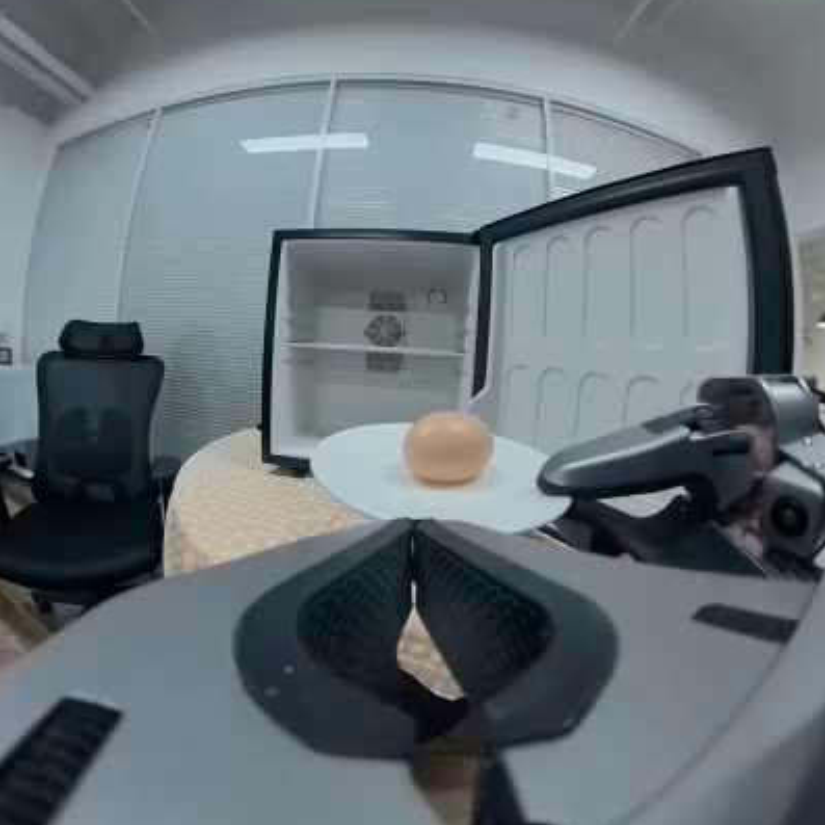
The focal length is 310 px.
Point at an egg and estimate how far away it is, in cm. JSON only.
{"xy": [449, 449], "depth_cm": 16.1}
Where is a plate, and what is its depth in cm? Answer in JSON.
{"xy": [358, 464], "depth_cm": 17.1}
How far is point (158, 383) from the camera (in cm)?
106.9
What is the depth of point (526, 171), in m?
1.29
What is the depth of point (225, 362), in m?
1.34
